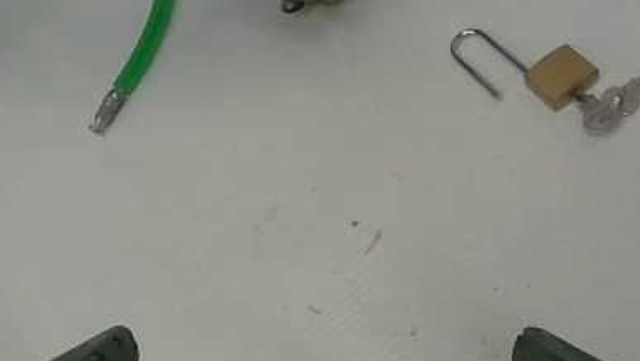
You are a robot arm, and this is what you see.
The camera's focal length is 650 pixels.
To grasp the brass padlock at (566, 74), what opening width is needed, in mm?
32 mm
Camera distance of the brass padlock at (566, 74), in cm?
34.4 cm
